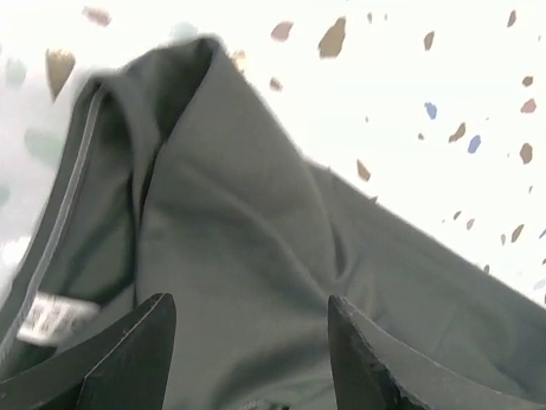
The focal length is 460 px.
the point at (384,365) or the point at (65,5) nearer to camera The point at (384,365) is the nearer one.
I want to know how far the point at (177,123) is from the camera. Depth: 7.6 inches.
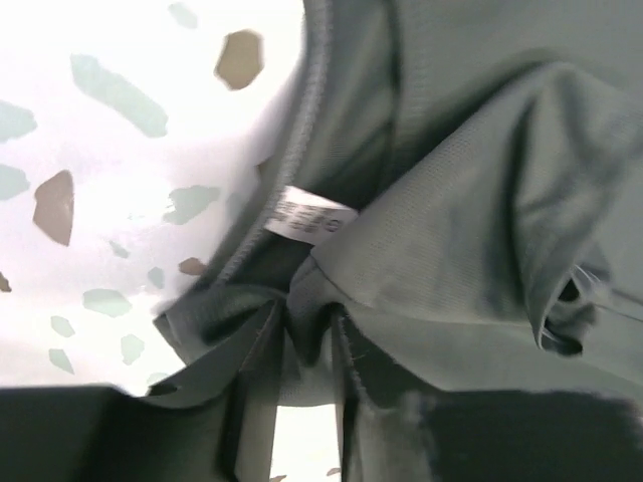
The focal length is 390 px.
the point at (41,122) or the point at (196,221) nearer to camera The point at (41,122) is the nearer one.
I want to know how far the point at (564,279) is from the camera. Depth: 7.2 inches.
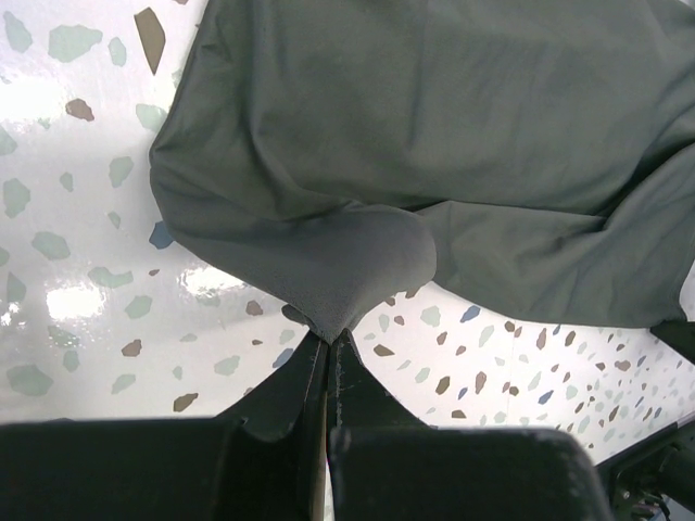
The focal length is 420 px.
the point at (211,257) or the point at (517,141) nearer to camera The point at (211,257) is the nearer one.
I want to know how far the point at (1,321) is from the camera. Depth: 7.6 inches.
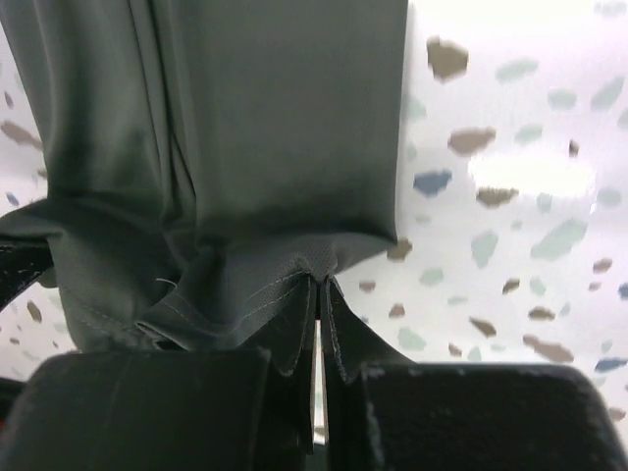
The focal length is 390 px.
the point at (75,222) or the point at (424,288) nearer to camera The point at (75,222) is the nearer one.
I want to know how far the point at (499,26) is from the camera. Depth: 6.3 inches.
